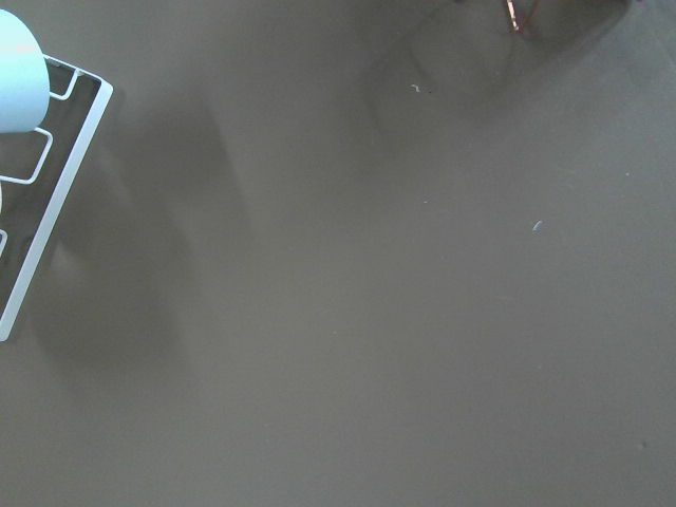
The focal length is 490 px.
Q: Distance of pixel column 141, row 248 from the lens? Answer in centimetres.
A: It's roughly 38.8cm from the lens.
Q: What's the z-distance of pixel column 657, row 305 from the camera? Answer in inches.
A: It's roughly 13.5in from the lens.
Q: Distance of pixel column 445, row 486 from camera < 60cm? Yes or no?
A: Yes
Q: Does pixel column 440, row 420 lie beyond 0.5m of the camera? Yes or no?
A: No
